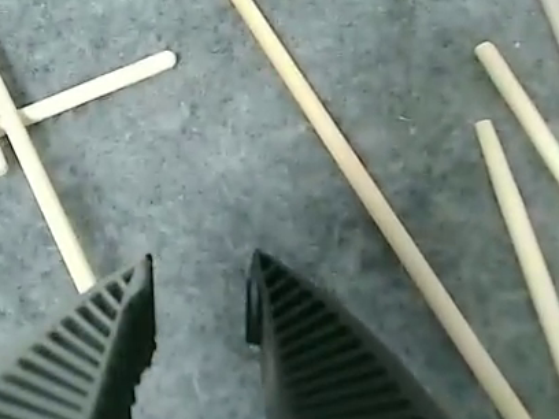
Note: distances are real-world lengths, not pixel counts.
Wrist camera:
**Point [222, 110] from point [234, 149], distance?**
1.3 centimetres.

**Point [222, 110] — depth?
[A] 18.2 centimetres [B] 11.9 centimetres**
A

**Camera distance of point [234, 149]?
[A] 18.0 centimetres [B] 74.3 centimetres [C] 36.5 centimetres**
A

